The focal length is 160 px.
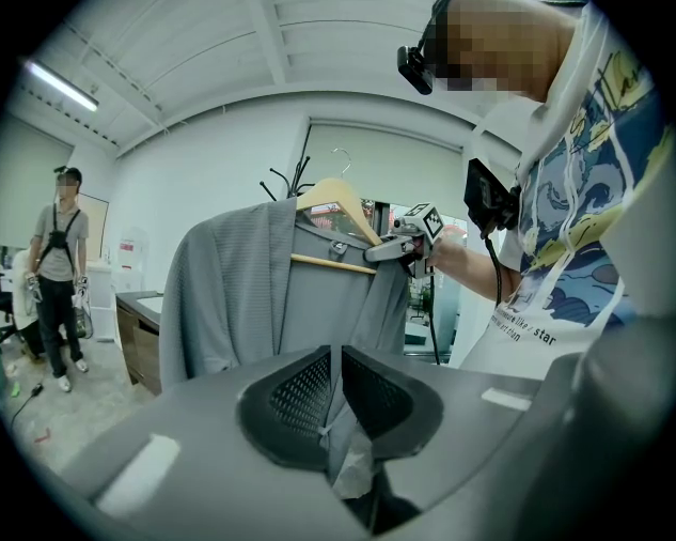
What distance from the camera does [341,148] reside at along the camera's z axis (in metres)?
1.228

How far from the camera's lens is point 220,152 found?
108.1 cm

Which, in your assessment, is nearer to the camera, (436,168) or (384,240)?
(384,240)

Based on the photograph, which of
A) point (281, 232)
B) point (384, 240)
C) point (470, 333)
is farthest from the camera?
point (470, 333)

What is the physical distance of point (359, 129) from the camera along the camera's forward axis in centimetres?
122.6

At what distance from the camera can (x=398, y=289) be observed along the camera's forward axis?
1.098 feet

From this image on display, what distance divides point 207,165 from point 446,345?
294.3 cm

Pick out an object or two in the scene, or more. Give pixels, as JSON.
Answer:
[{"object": "garment", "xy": [225, 297]}]

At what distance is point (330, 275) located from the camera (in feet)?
0.933

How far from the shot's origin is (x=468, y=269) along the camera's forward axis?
13.94 inches

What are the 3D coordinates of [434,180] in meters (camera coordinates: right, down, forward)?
(0.848, -0.794, 1.190)

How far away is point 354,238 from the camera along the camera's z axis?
0.297m

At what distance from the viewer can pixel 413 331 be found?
4.962 feet

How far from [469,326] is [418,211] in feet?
4.315

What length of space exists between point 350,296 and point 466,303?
1.378m

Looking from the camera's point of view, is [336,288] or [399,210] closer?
[336,288]

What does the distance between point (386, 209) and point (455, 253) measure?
1023mm

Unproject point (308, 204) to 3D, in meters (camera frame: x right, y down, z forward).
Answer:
(-0.050, -0.111, 0.257)
